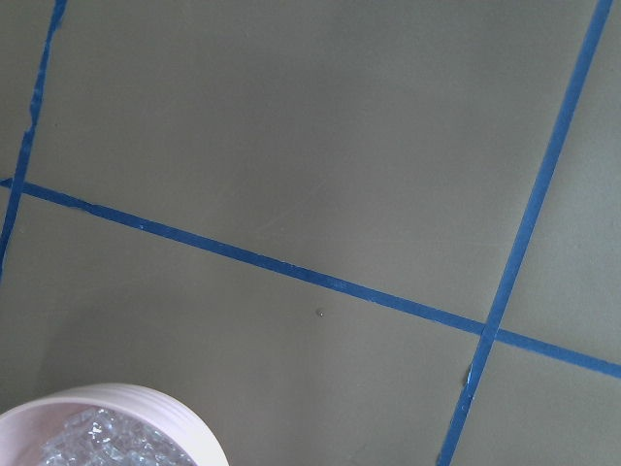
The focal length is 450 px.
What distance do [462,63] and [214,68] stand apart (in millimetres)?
189

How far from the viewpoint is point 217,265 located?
0.364 meters

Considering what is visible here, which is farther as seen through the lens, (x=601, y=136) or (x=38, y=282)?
(x=38, y=282)

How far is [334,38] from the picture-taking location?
13.46 inches

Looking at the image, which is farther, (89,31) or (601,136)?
(89,31)

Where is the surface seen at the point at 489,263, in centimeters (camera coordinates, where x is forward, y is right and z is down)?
(34.4, 13.6, 2.5)

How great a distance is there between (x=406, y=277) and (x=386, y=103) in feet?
0.442

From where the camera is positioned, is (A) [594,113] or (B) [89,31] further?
(B) [89,31]

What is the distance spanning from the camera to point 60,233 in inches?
14.74

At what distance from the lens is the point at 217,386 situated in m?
0.371

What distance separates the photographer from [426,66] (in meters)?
0.337

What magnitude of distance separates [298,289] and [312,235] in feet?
0.149

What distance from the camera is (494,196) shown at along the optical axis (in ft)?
1.115

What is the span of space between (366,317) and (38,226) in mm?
283

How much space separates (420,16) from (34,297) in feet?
1.271

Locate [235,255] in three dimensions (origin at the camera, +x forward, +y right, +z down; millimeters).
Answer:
(362, -62, 20)

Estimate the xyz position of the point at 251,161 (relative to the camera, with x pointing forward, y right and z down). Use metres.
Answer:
(0.355, -0.047, -0.055)

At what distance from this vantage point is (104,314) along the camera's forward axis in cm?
37.6

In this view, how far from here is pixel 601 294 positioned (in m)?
0.338

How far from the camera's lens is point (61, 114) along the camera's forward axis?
1.202 ft

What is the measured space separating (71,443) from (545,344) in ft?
1.221
